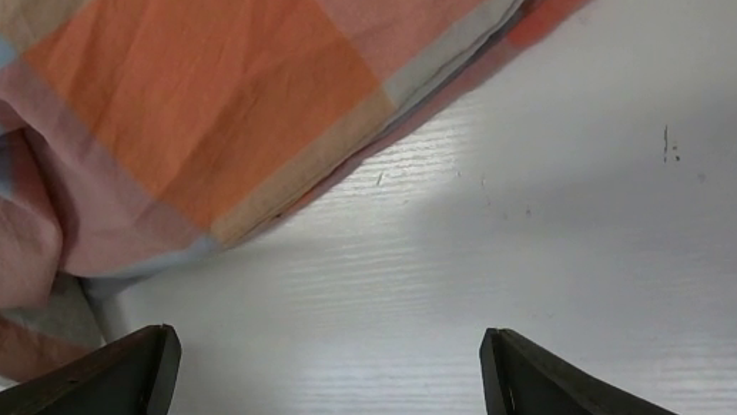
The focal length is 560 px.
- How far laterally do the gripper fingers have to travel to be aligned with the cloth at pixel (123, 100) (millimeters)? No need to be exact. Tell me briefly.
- That's 87 mm left.
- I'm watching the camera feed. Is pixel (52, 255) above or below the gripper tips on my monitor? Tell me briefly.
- In the frame, pixel (52, 255) is above the gripper tips.
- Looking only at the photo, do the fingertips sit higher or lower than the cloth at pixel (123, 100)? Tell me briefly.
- The fingertips are lower in the photo.
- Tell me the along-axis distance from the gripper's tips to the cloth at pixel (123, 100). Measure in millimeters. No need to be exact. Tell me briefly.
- Roughly 116 mm ahead of the tips.
